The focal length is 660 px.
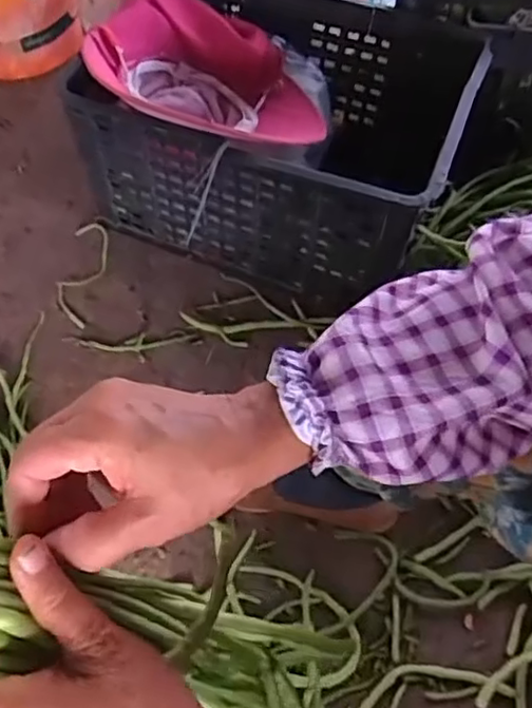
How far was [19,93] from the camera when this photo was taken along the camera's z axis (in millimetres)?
1181

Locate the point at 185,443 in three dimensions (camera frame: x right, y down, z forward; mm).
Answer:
(-36, 38, 293)

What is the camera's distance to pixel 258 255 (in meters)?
0.928

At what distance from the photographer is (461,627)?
2.424 ft

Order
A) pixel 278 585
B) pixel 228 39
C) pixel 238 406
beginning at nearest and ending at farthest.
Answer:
pixel 238 406 < pixel 278 585 < pixel 228 39

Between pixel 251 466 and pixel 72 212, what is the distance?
827mm

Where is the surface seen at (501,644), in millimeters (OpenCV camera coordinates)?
(235, 288, 732)

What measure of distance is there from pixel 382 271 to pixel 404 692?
463mm

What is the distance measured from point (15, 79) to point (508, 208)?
92.4cm

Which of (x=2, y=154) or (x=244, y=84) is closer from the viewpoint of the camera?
(x=244, y=84)

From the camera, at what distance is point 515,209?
3.017ft

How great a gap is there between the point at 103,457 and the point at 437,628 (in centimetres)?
56.8

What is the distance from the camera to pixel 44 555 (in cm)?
28.6

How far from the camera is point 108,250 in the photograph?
0.998 metres

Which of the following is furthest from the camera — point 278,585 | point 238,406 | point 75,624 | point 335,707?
point 278,585

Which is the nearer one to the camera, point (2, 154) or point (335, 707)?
point (335, 707)

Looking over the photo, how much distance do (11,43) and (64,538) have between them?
1113mm

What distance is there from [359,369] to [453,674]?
0.522 metres

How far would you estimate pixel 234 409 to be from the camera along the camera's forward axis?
12.32 inches

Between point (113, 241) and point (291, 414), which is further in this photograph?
point (113, 241)

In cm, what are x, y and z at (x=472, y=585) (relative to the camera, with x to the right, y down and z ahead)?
(21.6, 24.1, 75.9)

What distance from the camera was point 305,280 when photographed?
3.019ft

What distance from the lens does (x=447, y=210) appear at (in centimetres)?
95.3
